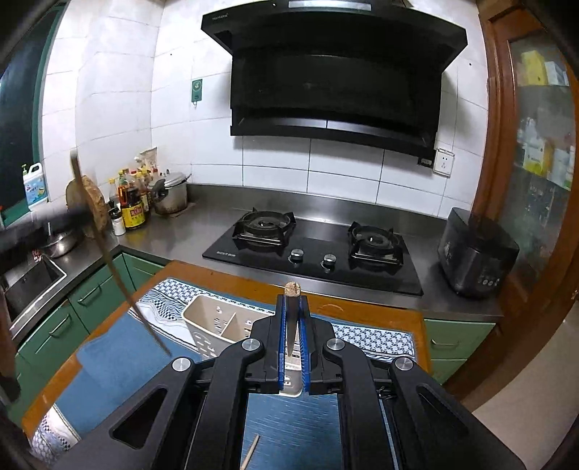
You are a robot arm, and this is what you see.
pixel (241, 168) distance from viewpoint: 104.8 cm
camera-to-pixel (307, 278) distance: 66.4 cm
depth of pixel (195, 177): 113.4 cm
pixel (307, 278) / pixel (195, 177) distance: 89.0 cm
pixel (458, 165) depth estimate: 75.8 cm
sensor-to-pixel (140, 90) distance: 83.6 cm
